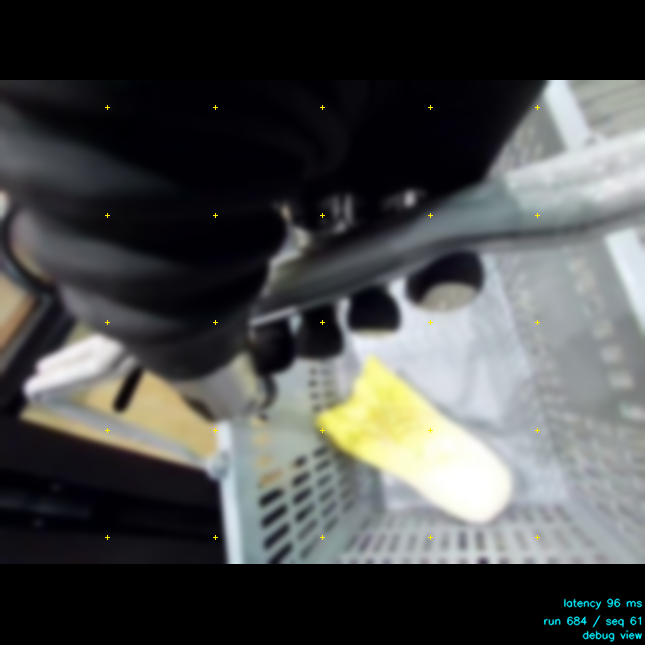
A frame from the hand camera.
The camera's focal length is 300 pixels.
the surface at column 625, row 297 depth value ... 14.1 cm
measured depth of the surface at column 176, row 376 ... 7.2 cm
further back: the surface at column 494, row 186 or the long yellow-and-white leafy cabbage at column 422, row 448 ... The long yellow-and-white leafy cabbage at column 422, row 448
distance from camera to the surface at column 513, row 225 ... 7.2 cm
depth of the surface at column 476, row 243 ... 7.6 cm
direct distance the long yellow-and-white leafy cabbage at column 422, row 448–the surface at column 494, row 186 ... 26.5 cm
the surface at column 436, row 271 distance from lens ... 8.2 cm
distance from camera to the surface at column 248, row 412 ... 10.0 cm
